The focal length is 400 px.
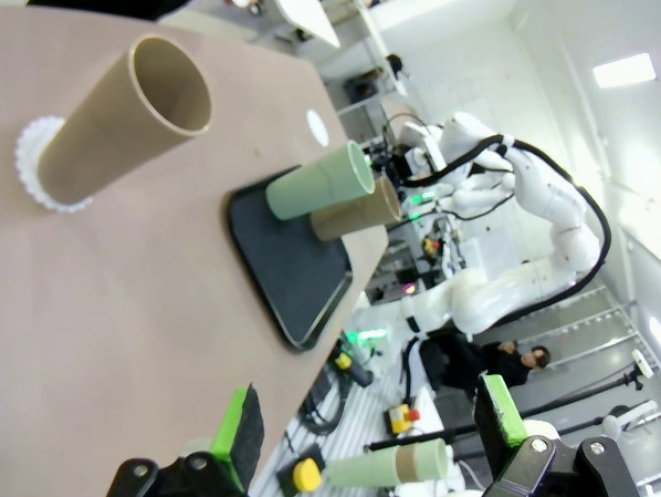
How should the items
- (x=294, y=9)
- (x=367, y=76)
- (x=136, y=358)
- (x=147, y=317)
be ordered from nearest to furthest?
(x=136, y=358) < (x=147, y=317) < (x=294, y=9) < (x=367, y=76)

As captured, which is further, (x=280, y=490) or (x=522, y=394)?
(x=522, y=394)

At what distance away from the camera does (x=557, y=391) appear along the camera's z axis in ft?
11.512

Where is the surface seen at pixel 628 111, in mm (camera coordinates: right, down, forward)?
(2628, -1226, 2718)

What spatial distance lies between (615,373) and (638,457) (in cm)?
112.2

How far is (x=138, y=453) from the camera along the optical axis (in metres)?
0.297

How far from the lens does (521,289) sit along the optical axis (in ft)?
3.073

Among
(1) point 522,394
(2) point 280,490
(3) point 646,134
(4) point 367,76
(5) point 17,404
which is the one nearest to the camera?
(5) point 17,404

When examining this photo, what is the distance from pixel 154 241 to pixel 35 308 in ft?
0.530

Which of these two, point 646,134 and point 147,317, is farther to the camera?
point 646,134

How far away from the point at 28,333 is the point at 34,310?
20 mm

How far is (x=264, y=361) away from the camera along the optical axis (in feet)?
1.662

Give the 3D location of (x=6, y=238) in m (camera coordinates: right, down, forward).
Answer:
(-0.259, -0.009, 0.246)

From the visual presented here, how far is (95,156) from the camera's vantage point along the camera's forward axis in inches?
10.20

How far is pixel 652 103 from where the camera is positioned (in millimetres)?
2323

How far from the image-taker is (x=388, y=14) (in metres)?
3.289

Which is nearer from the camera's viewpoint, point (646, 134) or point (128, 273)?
point (128, 273)

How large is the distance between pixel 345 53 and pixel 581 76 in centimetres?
244.6

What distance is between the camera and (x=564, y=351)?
12.704 feet

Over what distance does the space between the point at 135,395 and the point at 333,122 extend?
95.5cm

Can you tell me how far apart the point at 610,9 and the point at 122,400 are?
147.03 inches

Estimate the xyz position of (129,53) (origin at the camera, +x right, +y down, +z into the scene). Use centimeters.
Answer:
(-13.1, -12.6, 21.8)

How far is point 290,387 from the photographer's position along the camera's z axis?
0.535 meters
